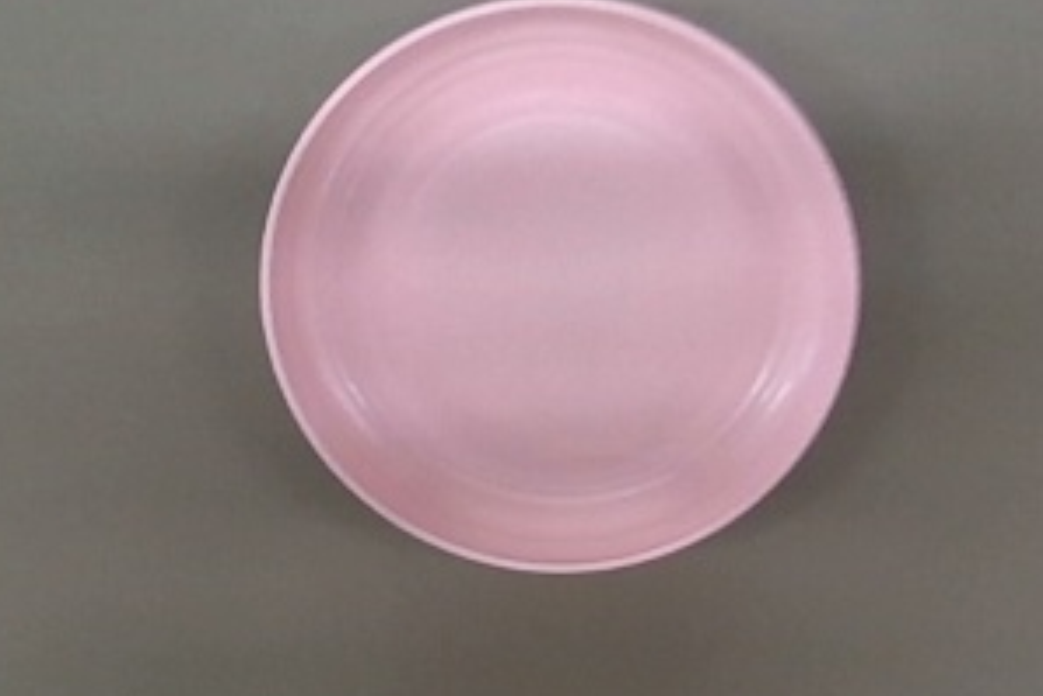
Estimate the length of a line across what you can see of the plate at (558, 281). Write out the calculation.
Actual size: about 20.0 cm
Opposite edges: (260, 285), (859, 285)
Size in pixels = 859 - 260 = 599 px
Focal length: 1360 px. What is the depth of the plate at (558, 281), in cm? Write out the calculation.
Distance = focal length * actual size / size in pixels = 1360 * 20.0 / 599 = 45.4 cm
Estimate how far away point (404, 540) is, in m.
0.506
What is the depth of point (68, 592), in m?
0.513
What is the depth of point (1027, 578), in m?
0.506
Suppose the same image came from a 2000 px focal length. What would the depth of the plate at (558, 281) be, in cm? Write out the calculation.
Distance = focal length * actual size / size in pixels = 2000 * 20.0 / 599 = 66.8 cm
